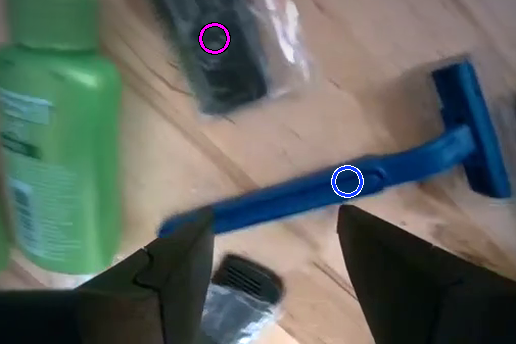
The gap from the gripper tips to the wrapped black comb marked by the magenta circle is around 6 centimetres.
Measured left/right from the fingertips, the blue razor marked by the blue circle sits 2 centimetres to the right.
